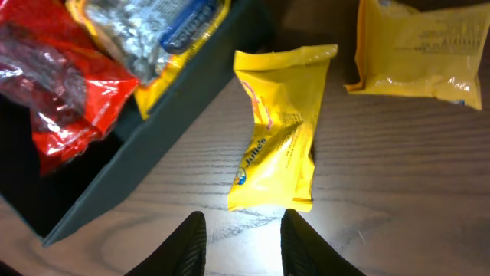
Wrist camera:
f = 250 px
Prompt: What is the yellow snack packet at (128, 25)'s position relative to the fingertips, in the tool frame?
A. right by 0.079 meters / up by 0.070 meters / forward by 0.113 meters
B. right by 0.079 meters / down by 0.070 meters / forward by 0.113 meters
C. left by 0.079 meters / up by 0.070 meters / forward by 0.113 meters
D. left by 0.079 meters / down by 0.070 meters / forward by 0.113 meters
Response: C

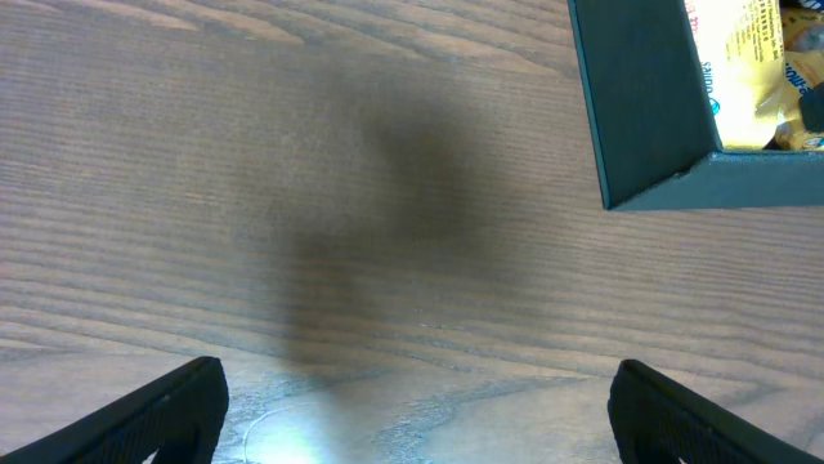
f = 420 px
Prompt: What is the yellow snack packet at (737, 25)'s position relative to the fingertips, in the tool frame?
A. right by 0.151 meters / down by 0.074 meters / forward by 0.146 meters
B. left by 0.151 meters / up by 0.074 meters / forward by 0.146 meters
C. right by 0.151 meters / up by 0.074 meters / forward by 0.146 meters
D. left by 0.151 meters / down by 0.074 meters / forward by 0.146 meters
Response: C

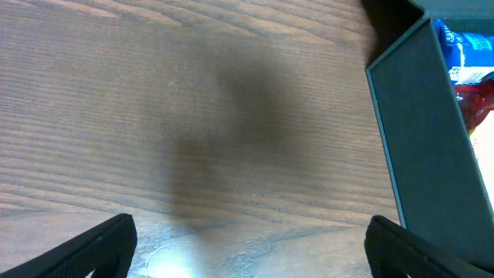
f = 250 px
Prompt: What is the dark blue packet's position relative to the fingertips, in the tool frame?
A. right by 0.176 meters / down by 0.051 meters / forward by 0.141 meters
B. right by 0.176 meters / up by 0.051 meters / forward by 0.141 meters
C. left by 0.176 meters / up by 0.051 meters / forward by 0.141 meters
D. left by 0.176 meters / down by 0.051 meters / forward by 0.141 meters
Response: B

